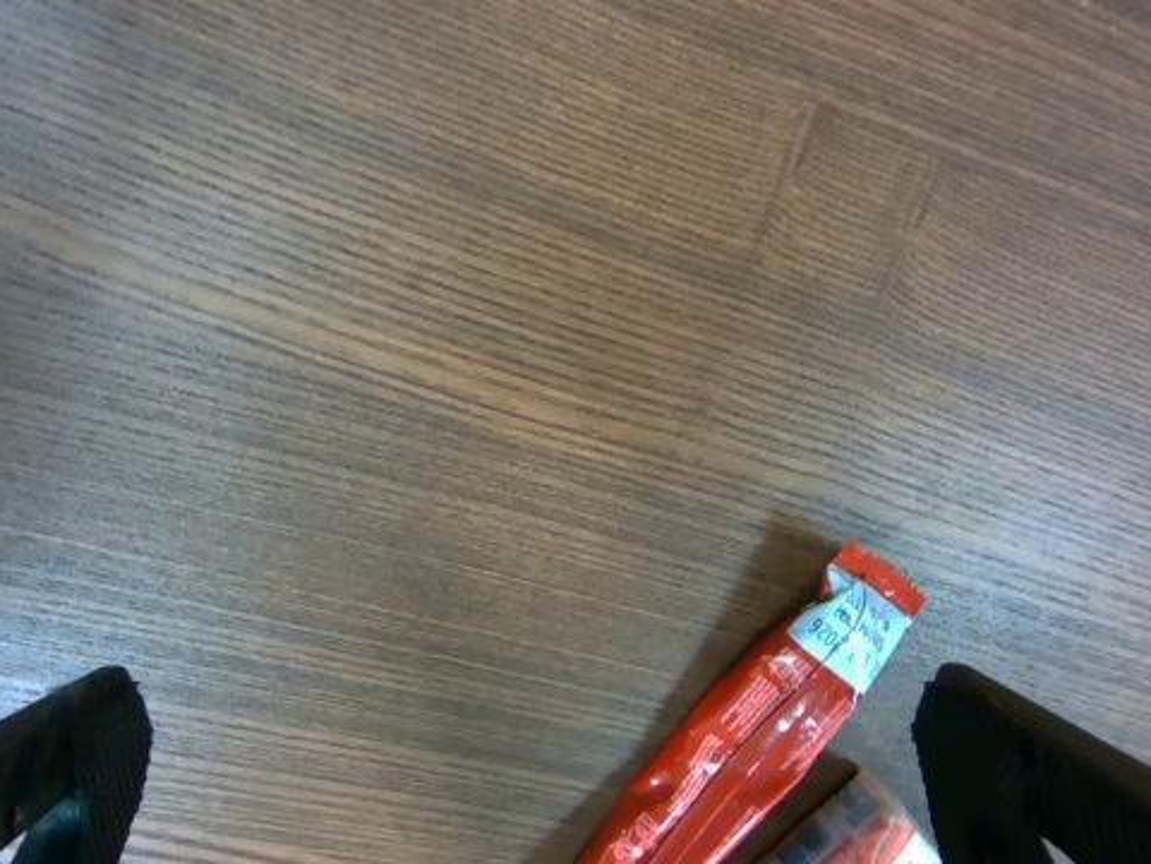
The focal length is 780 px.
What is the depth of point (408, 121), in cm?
17.7
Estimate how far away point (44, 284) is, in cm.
17.0
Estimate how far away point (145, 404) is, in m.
0.18
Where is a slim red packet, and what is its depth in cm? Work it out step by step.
Location: (770, 711)
Opposite edges: (710, 691), (803, 773)
Span in pixels = √((803 − 710)² + (773 − 691)²) = 124 px
Actual span ≈ 3.1 cm
Depth = focal length × actual span ÷ span in pixels = 780 × 3.1 ÷ 124 = 19.5 cm
